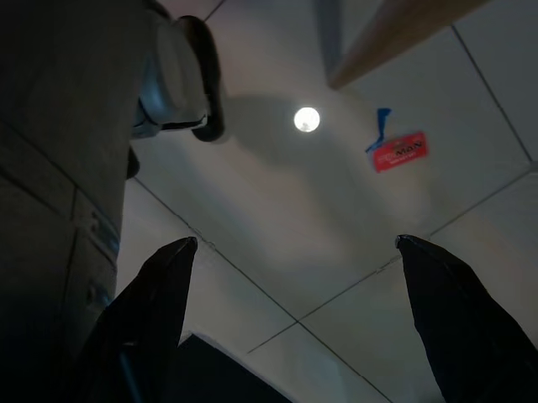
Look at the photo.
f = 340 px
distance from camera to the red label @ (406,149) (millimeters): 595
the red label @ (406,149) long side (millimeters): 95
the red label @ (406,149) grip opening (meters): 0.046
